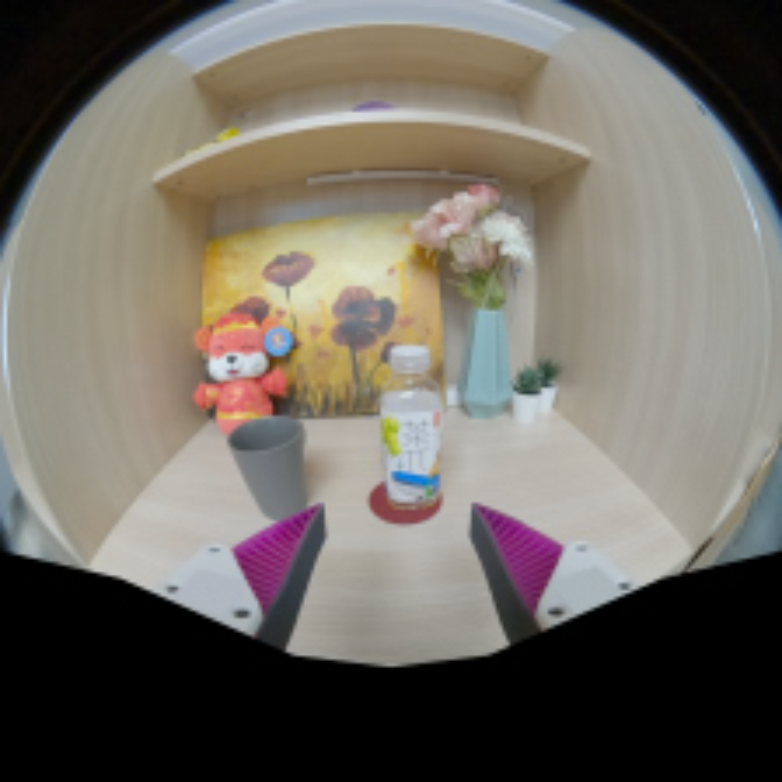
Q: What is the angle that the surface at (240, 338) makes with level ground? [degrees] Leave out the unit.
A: 59
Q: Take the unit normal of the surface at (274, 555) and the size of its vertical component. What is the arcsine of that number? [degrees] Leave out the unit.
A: 69
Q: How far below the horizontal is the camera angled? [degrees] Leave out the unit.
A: 20
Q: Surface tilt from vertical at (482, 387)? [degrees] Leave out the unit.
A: 7
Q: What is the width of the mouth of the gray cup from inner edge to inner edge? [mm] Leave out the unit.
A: 83
